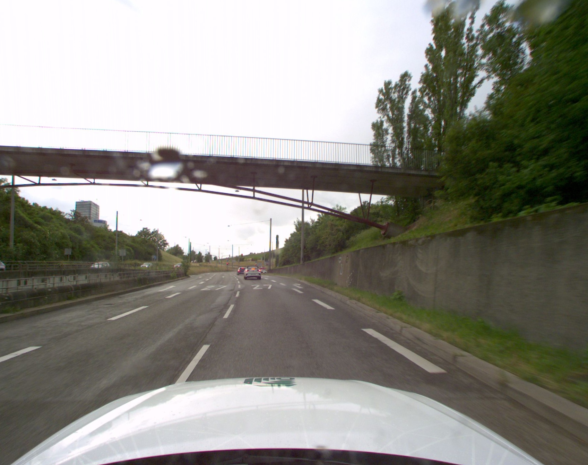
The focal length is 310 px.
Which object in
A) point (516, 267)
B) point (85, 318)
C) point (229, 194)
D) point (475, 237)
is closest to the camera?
point (516, 267)

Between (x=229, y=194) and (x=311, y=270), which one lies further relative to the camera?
(x=311, y=270)

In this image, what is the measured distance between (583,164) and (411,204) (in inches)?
578

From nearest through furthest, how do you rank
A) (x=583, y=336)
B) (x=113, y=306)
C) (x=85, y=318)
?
(x=583, y=336) < (x=85, y=318) < (x=113, y=306)

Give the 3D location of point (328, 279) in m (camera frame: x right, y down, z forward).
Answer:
(2.24, 3.21, 21.40)

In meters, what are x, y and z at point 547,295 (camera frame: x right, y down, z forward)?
(3.86, 0.99, 5.12)

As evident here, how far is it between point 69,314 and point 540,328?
1194 centimetres

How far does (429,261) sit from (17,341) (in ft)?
33.4

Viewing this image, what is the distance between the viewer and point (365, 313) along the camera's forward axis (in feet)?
29.9

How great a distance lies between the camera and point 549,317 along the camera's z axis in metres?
5.01

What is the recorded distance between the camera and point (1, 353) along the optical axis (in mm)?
5018

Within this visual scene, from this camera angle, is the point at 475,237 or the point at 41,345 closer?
the point at 41,345

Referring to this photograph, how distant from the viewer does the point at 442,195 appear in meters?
10.9

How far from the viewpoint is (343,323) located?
7.71 metres

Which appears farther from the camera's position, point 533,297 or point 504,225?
point 504,225

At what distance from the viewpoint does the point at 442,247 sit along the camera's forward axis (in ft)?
27.7

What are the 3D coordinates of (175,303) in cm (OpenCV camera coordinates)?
(-480, 280, 1191)

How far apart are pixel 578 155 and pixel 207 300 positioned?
1193 centimetres

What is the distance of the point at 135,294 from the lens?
1599 cm

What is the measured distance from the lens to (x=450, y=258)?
7.99 metres

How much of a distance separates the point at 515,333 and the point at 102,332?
8.23 metres

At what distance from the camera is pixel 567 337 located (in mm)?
4685

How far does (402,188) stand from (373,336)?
1605 cm
